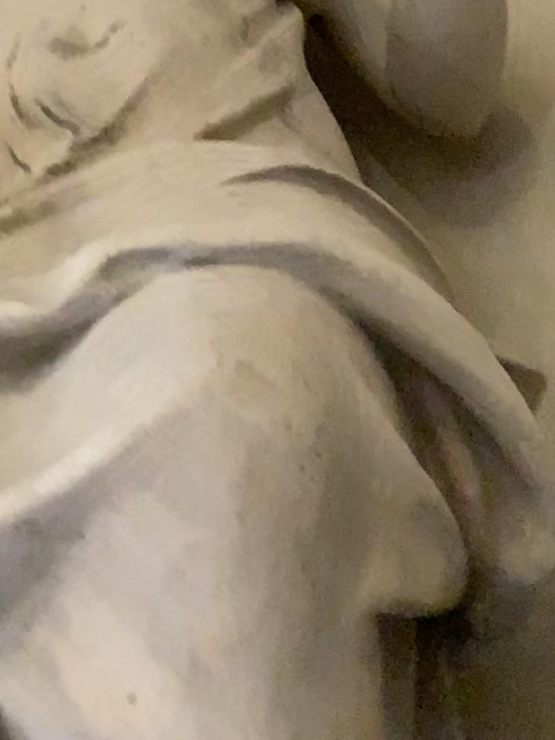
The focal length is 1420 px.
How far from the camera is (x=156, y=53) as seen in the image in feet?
6.18

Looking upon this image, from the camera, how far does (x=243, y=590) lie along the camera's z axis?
1121mm

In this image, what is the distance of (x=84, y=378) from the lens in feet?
3.88

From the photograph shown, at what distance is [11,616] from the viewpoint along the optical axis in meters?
1.16

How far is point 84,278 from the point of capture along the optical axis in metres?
1.26

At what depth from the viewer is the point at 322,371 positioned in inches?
47.6

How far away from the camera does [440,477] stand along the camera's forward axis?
56.7 inches

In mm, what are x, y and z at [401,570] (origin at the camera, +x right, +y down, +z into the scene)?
(110, 177, 1296)

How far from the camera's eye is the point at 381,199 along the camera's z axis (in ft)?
7.06

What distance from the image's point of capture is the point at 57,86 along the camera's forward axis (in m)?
1.85

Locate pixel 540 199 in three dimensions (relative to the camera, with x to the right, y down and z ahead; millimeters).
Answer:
(442, -289, 2419)

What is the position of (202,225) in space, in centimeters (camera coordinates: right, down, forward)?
(-7, -14, 136)
